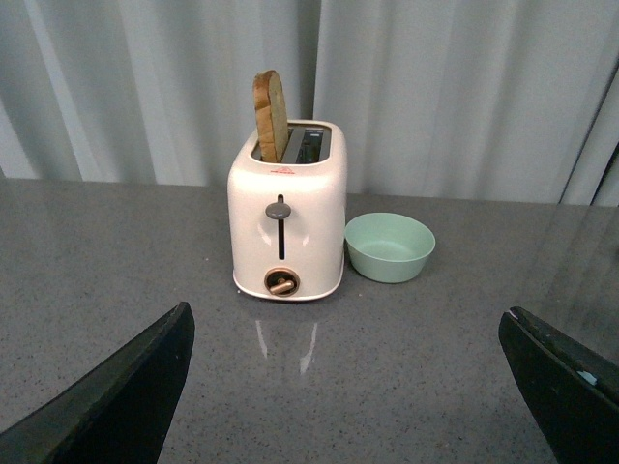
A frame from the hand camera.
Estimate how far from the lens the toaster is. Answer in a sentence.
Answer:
Looking through the camera, the toaster is about 38.8 centimeters away.
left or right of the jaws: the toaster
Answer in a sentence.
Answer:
To line up with the toaster, the gripper must shift left.
